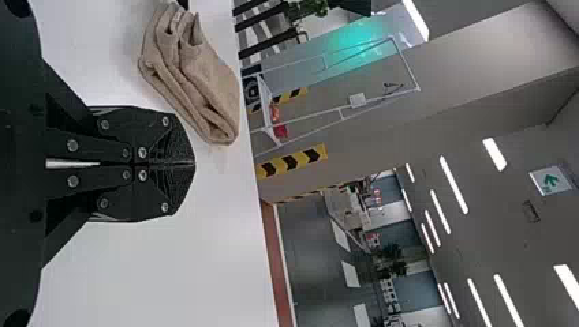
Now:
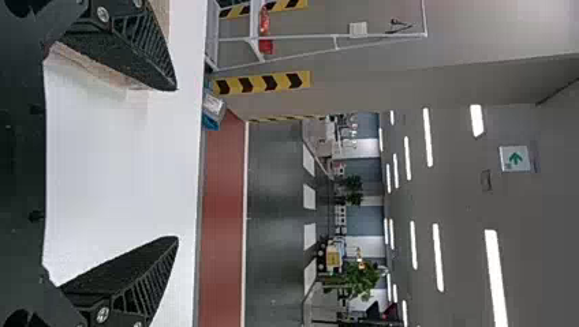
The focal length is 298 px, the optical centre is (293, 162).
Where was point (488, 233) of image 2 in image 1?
[559, 270]
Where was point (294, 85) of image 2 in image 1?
[312, 159]
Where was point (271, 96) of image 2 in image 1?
[293, 174]
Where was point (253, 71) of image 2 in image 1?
[273, 155]
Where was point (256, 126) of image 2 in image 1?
[283, 208]
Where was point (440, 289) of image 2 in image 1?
out of view
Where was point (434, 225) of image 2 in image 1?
[496, 276]
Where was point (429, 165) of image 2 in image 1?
[465, 212]
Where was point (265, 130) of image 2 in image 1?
[292, 211]
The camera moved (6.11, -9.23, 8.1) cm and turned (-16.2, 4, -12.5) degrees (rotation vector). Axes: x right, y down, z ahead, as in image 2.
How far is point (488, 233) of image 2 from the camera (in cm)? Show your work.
In image 1: (559, 270)
Lens distortion: small
With the camera's turn undone = (559, 270) rotated by (16.2, -4, 12.5) degrees = (489, 224)
Parallax in y = 224 - 233 = -9 px, too small to triangulate
Estimated depth ≈ 357.4 cm
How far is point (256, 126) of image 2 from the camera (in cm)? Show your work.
In image 1: (283, 208)
Lens distortion: small
With the camera's turn undone = (283, 208) rotated by (16.2, -4, 12.5) degrees = (262, 118)
Parallax in y = 118 - 126 = -8 px, too small to triangulate
Estimated depth ≈ 363.8 cm
